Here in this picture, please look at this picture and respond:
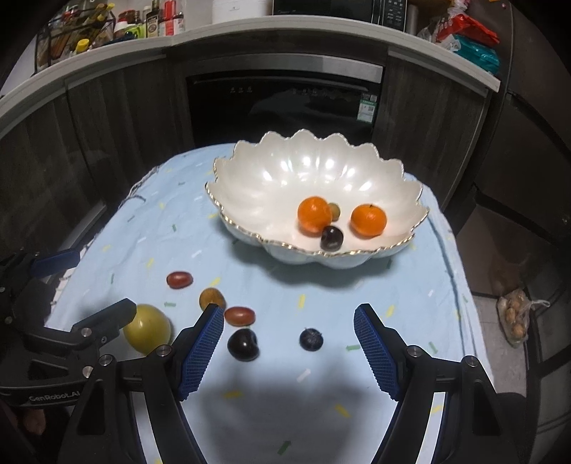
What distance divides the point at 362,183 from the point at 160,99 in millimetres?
641

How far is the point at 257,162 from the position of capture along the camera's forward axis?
0.334m

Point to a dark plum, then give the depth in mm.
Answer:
(243, 344), 168 mm

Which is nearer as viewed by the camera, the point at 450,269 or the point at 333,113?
the point at 450,269

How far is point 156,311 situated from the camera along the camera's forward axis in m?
0.169

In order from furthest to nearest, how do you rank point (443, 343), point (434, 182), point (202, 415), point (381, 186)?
1. point (434, 182)
2. point (381, 186)
3. point (443, 343)
4. point (202, 415)

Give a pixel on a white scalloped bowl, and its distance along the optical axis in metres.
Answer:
(271, 186), 0.340 metres

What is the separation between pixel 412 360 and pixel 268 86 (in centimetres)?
66.4

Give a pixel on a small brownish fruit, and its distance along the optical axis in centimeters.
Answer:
(334, 211), 27.9 centimeters

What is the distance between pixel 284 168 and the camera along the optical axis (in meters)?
0.356

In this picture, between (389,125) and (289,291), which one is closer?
(289,291)

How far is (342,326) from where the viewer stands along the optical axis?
0.202m

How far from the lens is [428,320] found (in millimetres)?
199

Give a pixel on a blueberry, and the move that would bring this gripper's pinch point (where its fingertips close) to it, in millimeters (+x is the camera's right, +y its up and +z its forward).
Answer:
[311,339], offset (19, -47, 53)

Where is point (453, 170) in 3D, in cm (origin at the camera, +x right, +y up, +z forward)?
(52.2, 24.0, 52.3)

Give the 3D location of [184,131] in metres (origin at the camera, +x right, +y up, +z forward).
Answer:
(-0.372, 0.407, 0.641)

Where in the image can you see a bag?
[514,318]

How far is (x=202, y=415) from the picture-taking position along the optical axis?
135mm

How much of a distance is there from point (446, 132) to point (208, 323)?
0.708 metres

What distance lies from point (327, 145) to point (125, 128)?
0.524m

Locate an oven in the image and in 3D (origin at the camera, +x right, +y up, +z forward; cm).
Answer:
(286, 104), at (-0.9, 40.4, 53.2)

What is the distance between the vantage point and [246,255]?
0.842 ft

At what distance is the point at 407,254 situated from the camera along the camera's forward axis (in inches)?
10.37
